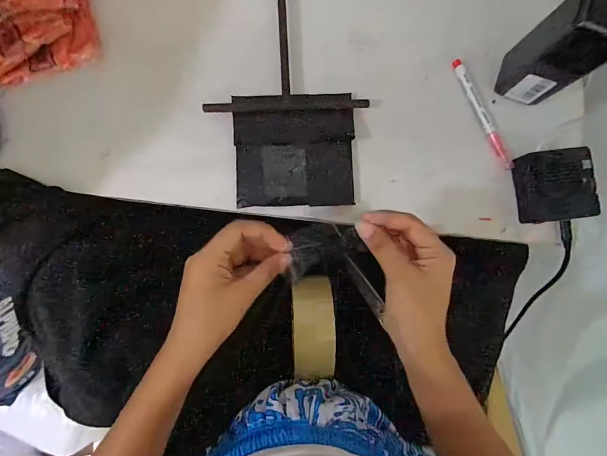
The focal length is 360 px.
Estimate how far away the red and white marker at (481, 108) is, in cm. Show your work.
Edge pixels: (454, 59), (509, 169)
True span across the line of sight ~ 14.1 cm
Span in the image = sqrt((509 - 454)**2 + (169 - 59)**2) = 123 px
Depth = focal length * true span / span in the image = 360 * 14.1 / 123 = 41.3 cm
